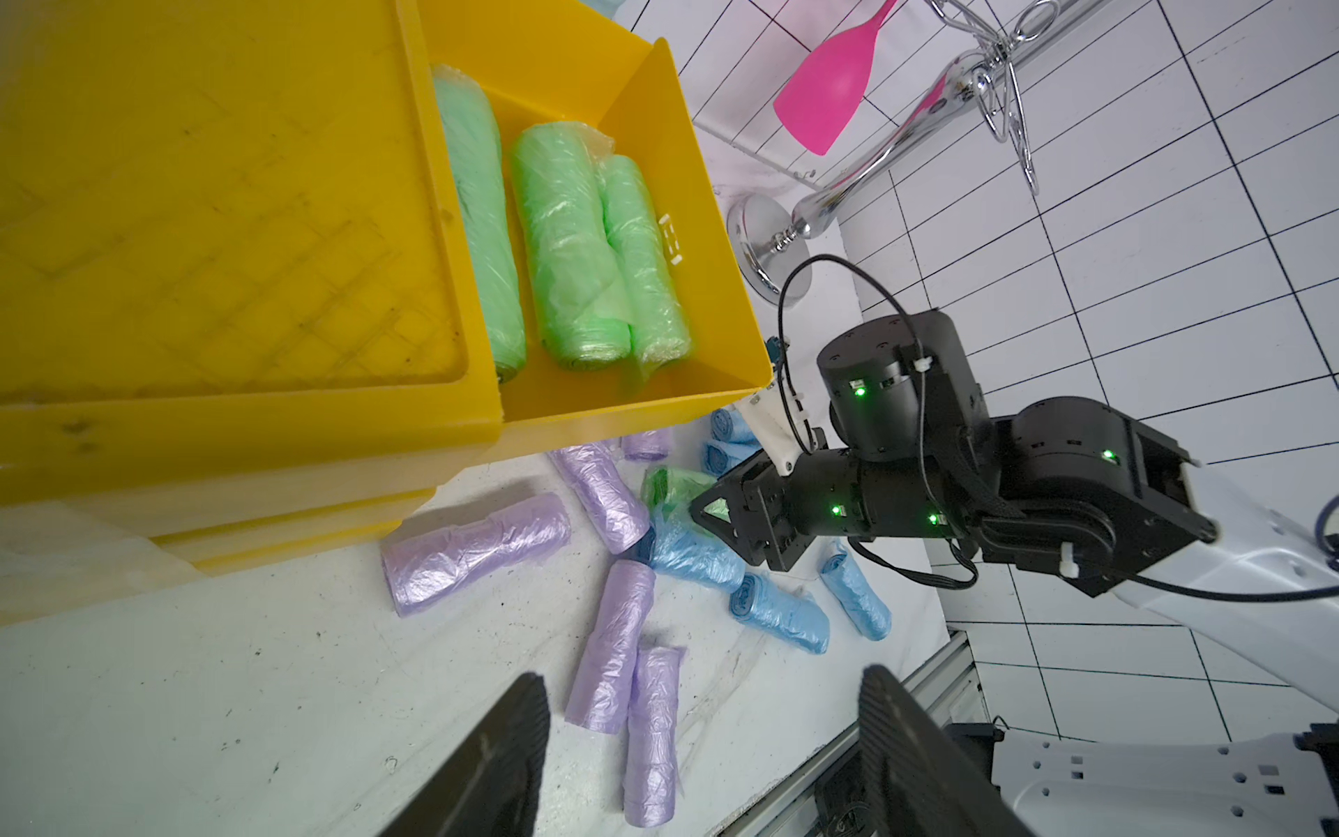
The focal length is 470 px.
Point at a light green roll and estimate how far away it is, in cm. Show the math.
Location: (662, 341)
Opposite edges: (608, 157), (666, 362)
Apparent size = sqrt((666 - 608)^2 + (362 - 157)^2) = 213 px
Actual size: about 10.4 cm
Depth = focal length * actual size / apparent size = 470 * 10.4 / 213 = 22.9 cm
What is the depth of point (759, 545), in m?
0.33
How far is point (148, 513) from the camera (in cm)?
10.0
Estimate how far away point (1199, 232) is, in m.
0.53
